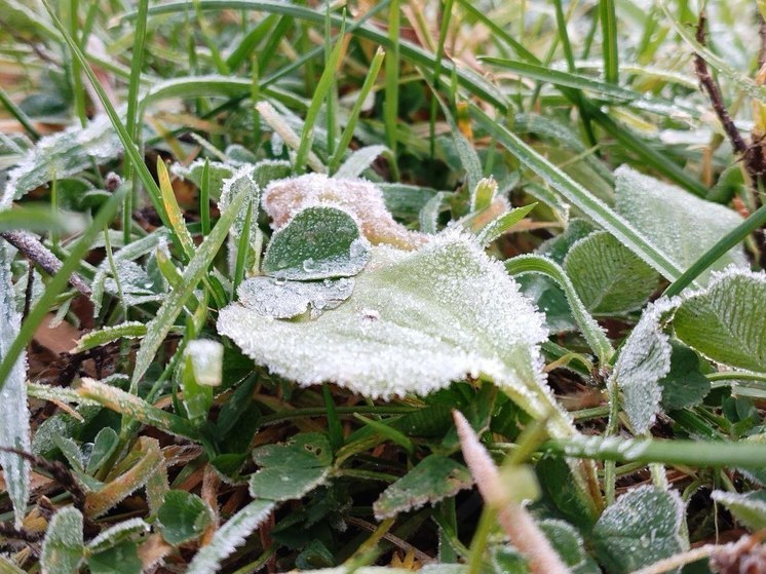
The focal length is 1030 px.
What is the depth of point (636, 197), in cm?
17.2
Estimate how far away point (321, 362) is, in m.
0.12
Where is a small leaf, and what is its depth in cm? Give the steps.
Location: (343, 198)
Edges: (269, 186), (421, 235)
Span in pixels = sqrt((421 - 269)**2 + (235 - 186)**2) = 160 px
Real span ~ 2.5 cm
Distance from the camera = focal length * real span / span in pixels = 1030 * 2.5 / 160 = 16.1 cm
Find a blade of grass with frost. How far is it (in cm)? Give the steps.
Location: (578, 196)
Edges: (471, 108), (677, 276)
Span in pixels = sqrt((677 - 471)**2 + (276 - 108)**2) = 266 px
Real span ~ 4.2 cm
Distance from the camera = focal length * real span / span in pixels = 1030 * 4.2 / 266 = 16.3 cm
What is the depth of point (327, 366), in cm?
12.3
